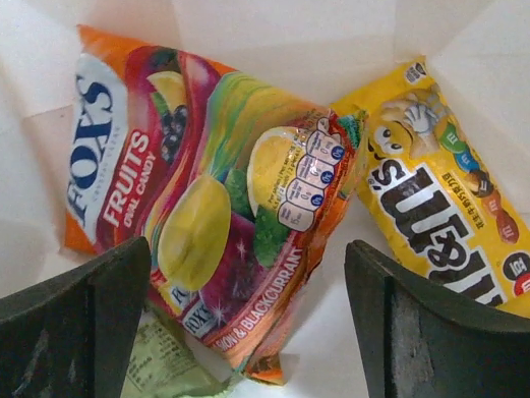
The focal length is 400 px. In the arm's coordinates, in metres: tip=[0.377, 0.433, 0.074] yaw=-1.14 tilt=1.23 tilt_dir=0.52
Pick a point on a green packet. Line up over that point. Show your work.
Green packet: pixel (159, 390)
Going straight down, the gripper lands at: (254, 242)
Error right in the image ≈ -0.047 m
Error up in the image ≈ -0.054 m
Image right, in the arm's axes = (cos(yaw), sin(yaw)) = (cos(-1.14), sin(-1.14)) = (0.418, -0.909)
Image up, in the arm's axes = (-sin(yaw), cos(yaw)) = (0.909, 0.418)
Move = error right × image right + error up × image up = -0.047 × (0.418, -0.909) + (-0.054) × (0.909, 0.418) = (-0.069, 0.020) m
Target = tip + move = (0.377, 0.433) + (-0.069, 0.020) = (0.308, 0.453) m
Distance to move = √((-0.069)² + 0.020²) = 0.072 m
Lined up already (within 0.02 m)? 0.072 ≥ 0.02, so no
